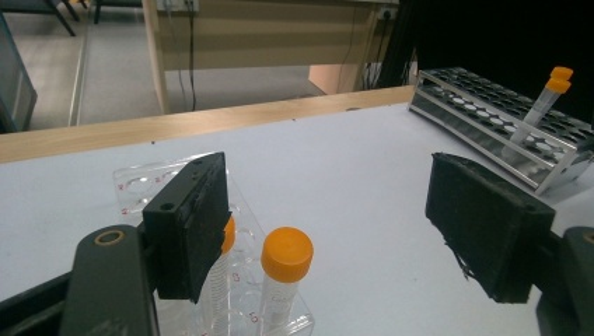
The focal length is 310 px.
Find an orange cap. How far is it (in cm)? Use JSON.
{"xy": [287, 249], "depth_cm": 12.4}
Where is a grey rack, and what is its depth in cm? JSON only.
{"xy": [467, 102], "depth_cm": 46.5}
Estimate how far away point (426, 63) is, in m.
1.412
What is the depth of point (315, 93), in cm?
223.9
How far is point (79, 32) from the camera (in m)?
2.718
